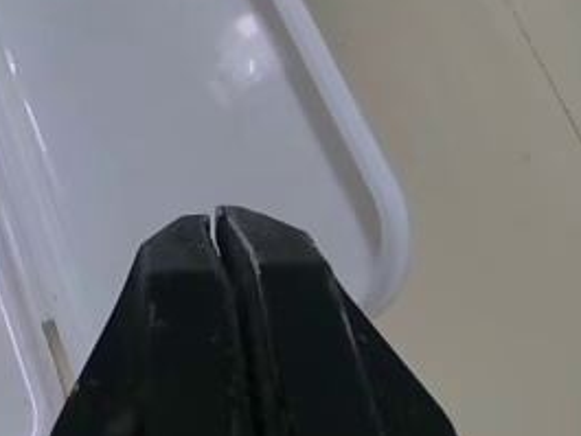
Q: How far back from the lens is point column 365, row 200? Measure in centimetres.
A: 16.4 cm.
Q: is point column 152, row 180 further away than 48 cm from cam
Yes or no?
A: No.
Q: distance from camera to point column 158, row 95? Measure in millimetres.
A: 195 mm.
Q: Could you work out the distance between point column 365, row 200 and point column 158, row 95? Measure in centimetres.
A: 5.8 cm.
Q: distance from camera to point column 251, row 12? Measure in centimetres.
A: 17.8 cm.
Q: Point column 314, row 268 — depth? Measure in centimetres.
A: 8.0 cm.
